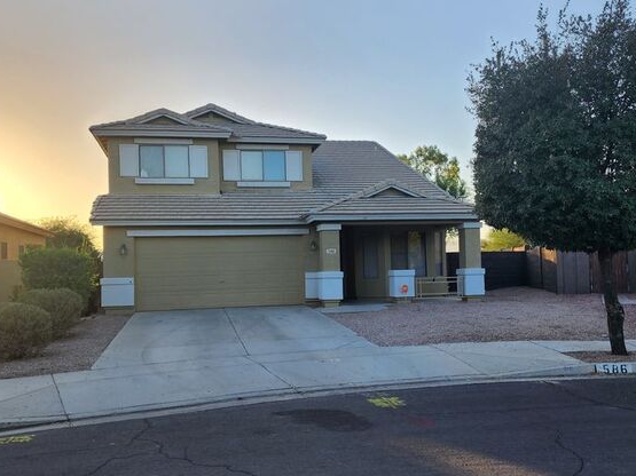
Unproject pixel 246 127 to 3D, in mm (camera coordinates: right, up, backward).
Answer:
(-2569, 3999, -23490)

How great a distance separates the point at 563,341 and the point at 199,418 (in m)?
8.23

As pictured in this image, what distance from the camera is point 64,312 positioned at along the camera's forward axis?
14216 mm

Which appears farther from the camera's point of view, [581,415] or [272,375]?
[272,375]

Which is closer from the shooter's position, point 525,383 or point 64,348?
point 525,383

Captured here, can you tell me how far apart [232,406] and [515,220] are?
5.95 meters

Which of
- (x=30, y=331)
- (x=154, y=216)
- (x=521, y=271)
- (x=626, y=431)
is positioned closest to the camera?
(x=626, y=431)

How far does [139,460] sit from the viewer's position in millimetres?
6283

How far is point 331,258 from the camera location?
65.6 feet

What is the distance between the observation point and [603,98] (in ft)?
34.5

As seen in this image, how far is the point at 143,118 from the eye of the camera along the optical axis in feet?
70.1

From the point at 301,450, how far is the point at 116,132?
55.2ft

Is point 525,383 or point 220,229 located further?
point 220,229

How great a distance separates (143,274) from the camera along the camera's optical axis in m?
20.3

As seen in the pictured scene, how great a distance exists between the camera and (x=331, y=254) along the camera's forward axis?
19982mm

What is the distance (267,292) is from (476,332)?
8750mm

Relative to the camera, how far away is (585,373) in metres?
10.5

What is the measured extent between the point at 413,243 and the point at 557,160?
12.9 metres

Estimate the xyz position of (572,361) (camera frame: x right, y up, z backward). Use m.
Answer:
(4.35, -2.11, -11.07)

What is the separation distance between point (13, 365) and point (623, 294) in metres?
19.9

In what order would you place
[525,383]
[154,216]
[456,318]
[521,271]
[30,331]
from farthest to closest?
1. [521,271]
2. [154,216]
3. [456,318]
4. [30,331]
5. [525,383]

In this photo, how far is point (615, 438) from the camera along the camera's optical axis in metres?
6.69

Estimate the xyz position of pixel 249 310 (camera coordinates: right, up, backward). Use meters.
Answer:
(-2.07, -2.19, -19.58)
